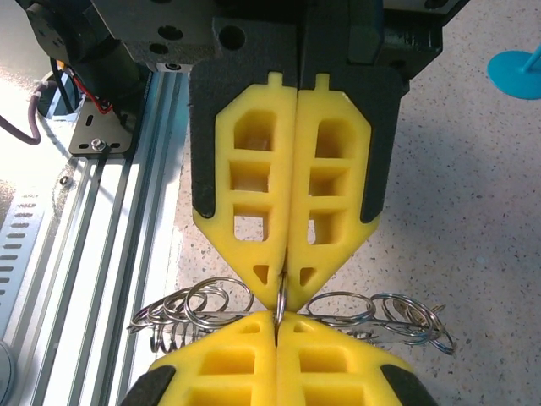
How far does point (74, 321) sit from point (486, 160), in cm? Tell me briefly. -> From point (486, 160) to point (74, 321) it is 42.0 centimetres.
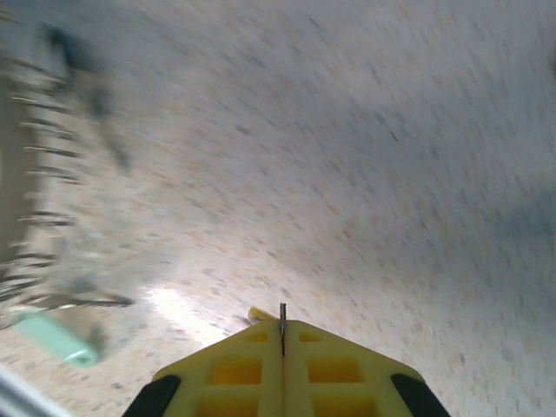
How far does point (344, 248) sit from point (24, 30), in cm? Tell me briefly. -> From point (24, 30) to point (344, 248) it is 21.9 centimetres.
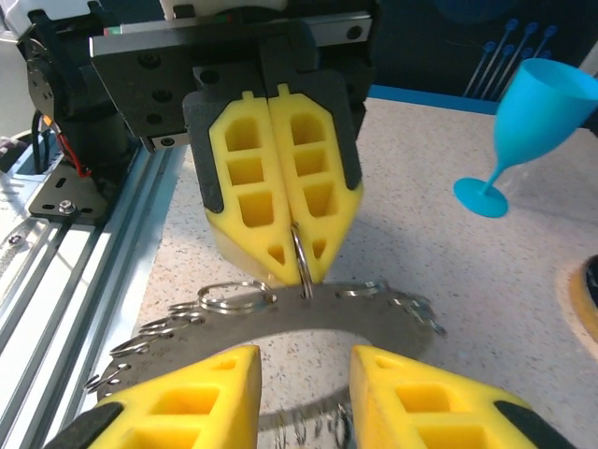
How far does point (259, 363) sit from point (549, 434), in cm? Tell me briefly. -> From point (549, 434) to point (259, 363) it is 5.8 centimetres.
